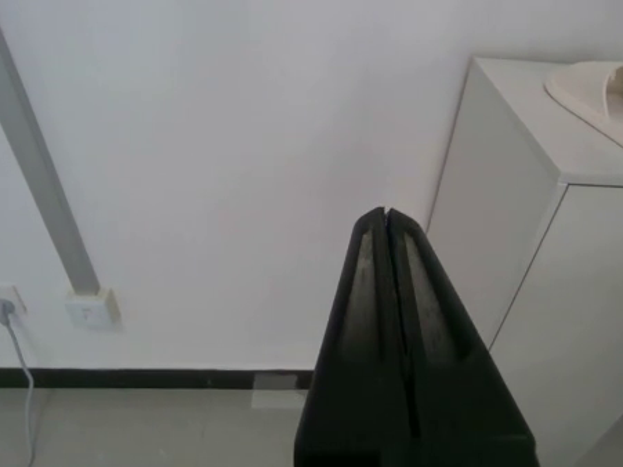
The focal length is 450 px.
Compute the depth of point (191, 86) in camera coordinates. Tell me briefly. About 24.2 inches from the camera.
is the camera less than 38 inches away from point (620, 413)
True or false? true
From where the camera is, is point (178, 429) the more distant one compared to point (173, 207)? True or false? true
